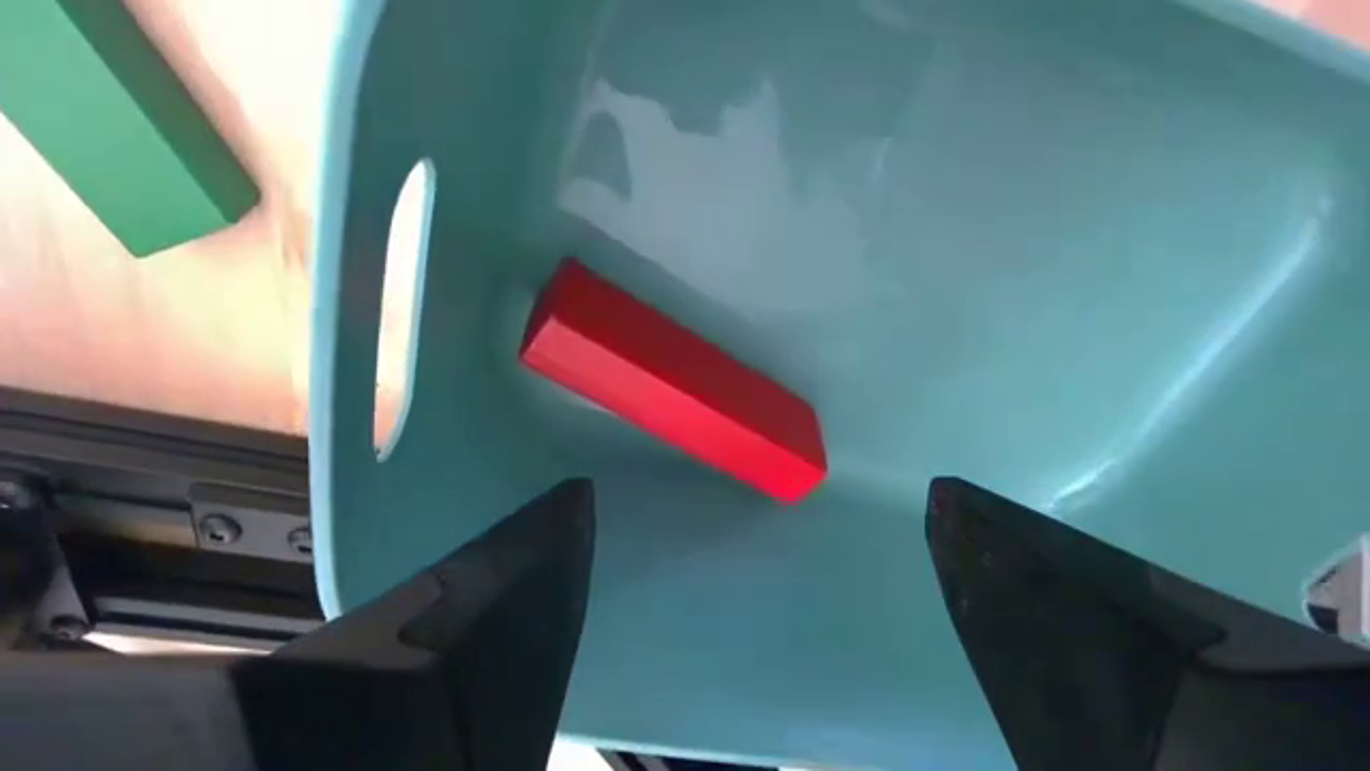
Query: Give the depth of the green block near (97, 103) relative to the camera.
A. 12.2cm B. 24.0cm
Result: A. 12.2cm
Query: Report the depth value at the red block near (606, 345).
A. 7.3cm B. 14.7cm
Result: B. 14.7cm
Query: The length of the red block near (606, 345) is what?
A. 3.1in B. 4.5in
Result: A. 3.1in
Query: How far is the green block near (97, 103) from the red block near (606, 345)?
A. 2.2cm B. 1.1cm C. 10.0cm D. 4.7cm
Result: C. 10.0cm
